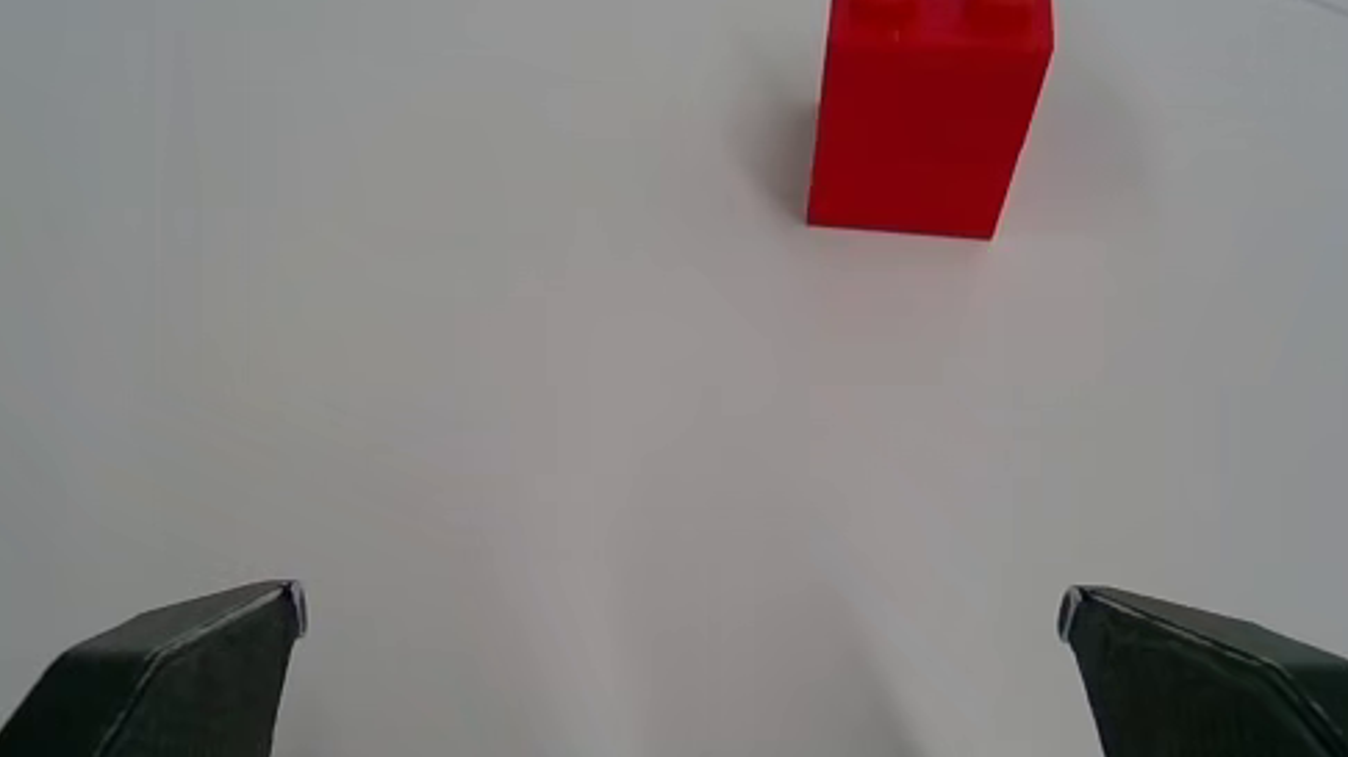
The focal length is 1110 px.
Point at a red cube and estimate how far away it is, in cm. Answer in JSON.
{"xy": [938, 62], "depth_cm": 15.4}
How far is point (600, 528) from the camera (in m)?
0.153
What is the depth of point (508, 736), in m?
0.137
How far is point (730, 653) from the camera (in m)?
0.142
